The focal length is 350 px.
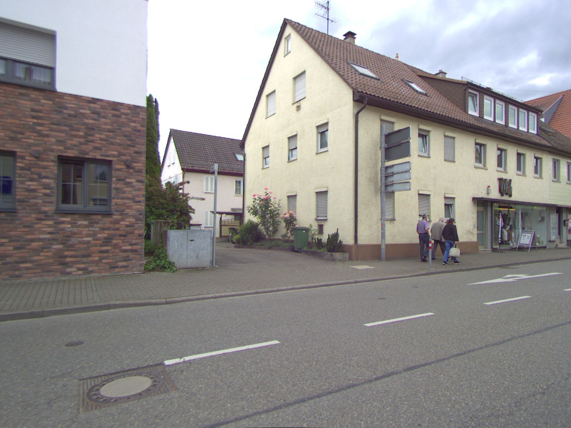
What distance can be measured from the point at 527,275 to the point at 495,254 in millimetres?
5590

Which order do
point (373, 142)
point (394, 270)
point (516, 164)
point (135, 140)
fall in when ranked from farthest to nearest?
point (516, 164)
point (373, 142)
point (394, 270)
point (135, 140)

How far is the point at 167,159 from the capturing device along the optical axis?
1304 inches

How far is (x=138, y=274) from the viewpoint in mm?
8585

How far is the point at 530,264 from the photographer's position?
41.5 ft

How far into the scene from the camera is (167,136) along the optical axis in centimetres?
3299

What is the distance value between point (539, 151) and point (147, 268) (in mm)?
22922

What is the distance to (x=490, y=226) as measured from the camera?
18.2 metres

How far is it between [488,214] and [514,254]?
3.16m

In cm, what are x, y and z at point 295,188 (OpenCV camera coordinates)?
(47, -113, 1619)

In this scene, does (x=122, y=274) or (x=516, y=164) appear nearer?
(x=122, y=274)

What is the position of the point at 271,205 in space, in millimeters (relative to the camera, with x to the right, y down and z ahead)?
(-704, -427, 17827)

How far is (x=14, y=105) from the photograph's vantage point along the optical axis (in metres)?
7.76

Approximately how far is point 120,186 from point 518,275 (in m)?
11.2

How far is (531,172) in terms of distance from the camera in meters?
21.0

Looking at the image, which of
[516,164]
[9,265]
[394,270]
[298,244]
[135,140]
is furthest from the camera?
[516,164]

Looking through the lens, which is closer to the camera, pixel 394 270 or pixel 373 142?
pixel 394 270

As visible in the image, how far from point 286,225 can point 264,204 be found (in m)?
1.82

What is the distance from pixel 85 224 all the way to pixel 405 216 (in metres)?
11.7

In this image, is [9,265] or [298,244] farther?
[298,244]

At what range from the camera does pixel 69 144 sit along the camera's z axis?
8.31 m

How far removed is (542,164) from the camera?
21393 millimetres

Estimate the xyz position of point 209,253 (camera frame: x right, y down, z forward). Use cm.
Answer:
(-224, 113, 1030)
